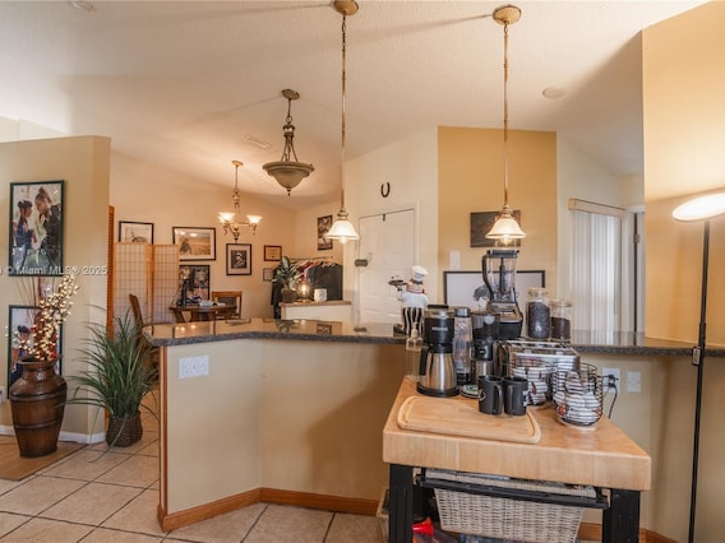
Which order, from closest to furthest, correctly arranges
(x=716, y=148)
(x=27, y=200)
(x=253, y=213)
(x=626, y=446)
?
(x=626, y=446) → (x=716, y=148) → (x=27, y=200) → (x=253, y=213)

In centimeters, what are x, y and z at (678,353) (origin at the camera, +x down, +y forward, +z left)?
(36, 172, -139)

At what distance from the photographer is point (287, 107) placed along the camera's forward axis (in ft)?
11.3

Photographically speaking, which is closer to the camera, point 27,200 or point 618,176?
point 27,200

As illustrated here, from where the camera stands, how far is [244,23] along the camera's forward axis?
2295mm

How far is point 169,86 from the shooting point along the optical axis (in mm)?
3297

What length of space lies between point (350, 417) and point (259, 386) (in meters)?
0.56

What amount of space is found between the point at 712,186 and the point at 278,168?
7.92 feet

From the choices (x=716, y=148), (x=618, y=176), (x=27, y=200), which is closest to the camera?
(x=716, y=148)

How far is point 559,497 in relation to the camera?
107 centimetres

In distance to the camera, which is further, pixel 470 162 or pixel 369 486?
pixel 470 162

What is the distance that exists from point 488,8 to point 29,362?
12.3 feet

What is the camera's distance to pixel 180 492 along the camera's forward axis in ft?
6.51

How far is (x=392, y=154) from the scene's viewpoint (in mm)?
4100

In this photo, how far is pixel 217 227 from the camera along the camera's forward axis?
22.5ft

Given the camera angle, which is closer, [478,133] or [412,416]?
[412,416]

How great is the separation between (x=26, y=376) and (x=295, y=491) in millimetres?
2186

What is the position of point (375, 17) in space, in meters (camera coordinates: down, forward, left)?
(-1.42, 2.12, -0.07)

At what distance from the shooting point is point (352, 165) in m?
4.69

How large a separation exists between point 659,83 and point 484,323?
1590 mm

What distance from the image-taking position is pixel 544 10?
6.52 ft

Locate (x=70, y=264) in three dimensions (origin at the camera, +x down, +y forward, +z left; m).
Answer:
(-0.06, 3.05, 2.39)

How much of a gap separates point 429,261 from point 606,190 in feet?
7.13
